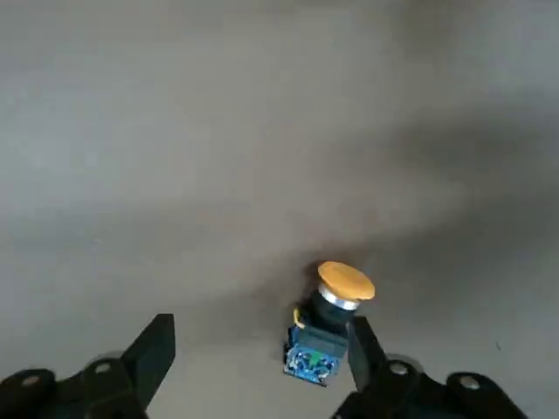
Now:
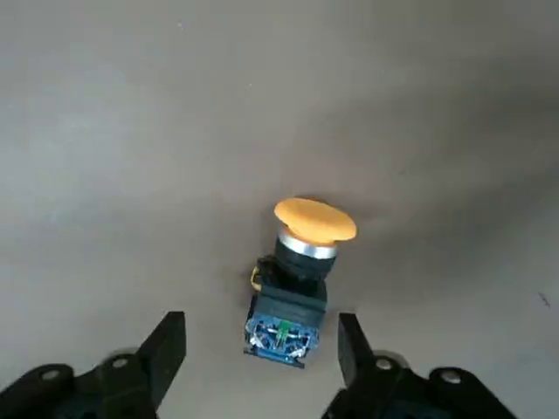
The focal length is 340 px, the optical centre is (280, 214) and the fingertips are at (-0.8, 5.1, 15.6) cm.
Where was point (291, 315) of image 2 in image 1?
[321, 347]
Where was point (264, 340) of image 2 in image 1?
[299, 364]
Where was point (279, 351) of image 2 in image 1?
[309, 373]
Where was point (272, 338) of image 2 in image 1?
[305, 363]
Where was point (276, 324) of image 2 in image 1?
[310, 353]
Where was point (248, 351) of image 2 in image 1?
[285, 371]
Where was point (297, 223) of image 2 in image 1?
[333, 281]
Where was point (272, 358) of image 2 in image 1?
[304, 378]
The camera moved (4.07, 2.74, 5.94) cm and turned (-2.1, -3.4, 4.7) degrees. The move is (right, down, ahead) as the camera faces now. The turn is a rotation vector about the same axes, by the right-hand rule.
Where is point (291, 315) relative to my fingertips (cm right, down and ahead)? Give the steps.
Same point in image 1: (321, 347)
Lens distortion: small
Corrected for the turn = (321, 347) rotated by (2.1, 3.4, -4.7) degrees = (351, 329)
Shift in x = 351 − 291 = 60 px
Pixels from centre = 351 − 280 = 71 px
Depth = (focal length × move right − pixels from centre × move ahead) / shift = (340 × 4.07 − 71 × 5.94) / 60 = (1383.8 − 421.74) / 60 = 962.06 / 60 = 16.0 cm
Right of the camera = (x − centre x) × depth / focal length = (291 − 280) × 16.0 / 340 = 0.5 cm
Down from the camera = (y − centre y) × depth / focal length = (315 − 214) × 16.0 / 340 = 4.8 cm
From the fingertips = (right, down, depth) − fingertips = (0.5, 4.8, 16.0) − (-0.8, 5.1, 15.6) = (1.3, -0.3, 0.4) cm
Between the fingers? yes
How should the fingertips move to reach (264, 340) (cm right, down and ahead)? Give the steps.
Same point in image 1: (299, 364)
Lens distortion: small
Corrected for the turn = (299, 364) rotated by (2.1, 3.4, -4.7) degrees = (331, 347)
Shift in x = 331 − 264 = 67 px
Pixels from centre = 331 − 280 = 51 px
Depth = (focal length × move right − pixels from centre × move ahead) / shift = (340 × 4.07 − 51 × 5.94) / 67 = (1383.8 − 302.94) / 67 = 1080.86 / 67 = 16.1 cm
Right of the camera = (x − centre x) × depth / focal length = (264 − 280) × 16.1 / 340 = -0.8 cm
Down from the camera = (y − centre y) × depth / focal length = (340 − 214) × 16.1 / 340 = 6.0 cm
From the fingertips = (right, down, depth) − fingertips = (-0.8, 6.0, 16.1) − (-0.8, 5.1, 15.6) = (0.0, 0.9, 0.5) cm
Between the fingers? yes
